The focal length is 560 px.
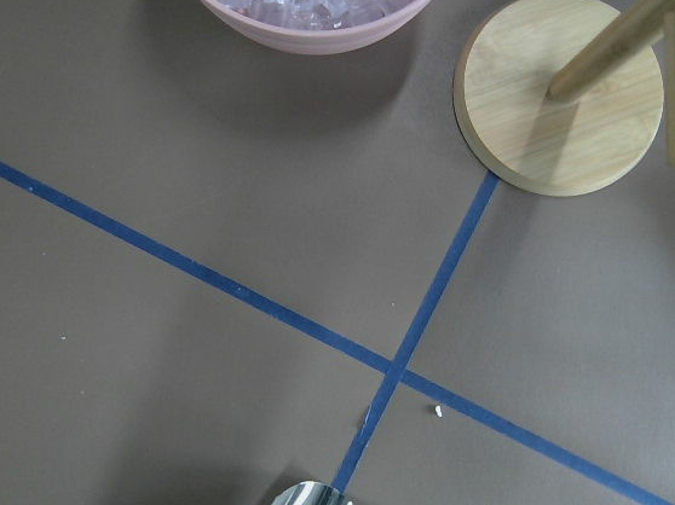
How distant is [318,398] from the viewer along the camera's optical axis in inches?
15.03

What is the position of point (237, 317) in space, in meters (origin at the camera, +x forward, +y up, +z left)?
(0.386, -0.045, 0.069)

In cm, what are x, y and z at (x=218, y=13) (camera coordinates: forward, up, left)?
(33.8, 14.5, 7.2)

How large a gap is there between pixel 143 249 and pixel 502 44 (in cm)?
29.3

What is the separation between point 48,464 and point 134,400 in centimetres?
6.9

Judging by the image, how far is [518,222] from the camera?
40.0 centimetres

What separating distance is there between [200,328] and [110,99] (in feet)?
0.58

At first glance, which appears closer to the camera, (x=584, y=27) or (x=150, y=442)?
(x=150, y=442)

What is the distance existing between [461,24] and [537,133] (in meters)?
0.10

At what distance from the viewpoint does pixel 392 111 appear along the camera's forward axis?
405 millimetres

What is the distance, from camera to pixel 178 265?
0.39 meters

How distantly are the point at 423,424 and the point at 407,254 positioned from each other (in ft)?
0.39

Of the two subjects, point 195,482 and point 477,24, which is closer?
point 195,482

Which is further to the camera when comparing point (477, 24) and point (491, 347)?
point (477, 24)

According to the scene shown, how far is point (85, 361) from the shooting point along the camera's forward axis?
378 mm

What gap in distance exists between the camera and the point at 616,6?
42.1 cm

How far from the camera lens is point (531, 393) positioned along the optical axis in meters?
0.39

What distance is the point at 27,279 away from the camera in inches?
15.06

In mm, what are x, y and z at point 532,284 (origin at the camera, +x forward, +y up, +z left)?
(396, -23, -138)

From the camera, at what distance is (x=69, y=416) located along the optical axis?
0.37 metres

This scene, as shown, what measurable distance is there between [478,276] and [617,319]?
10.2cm
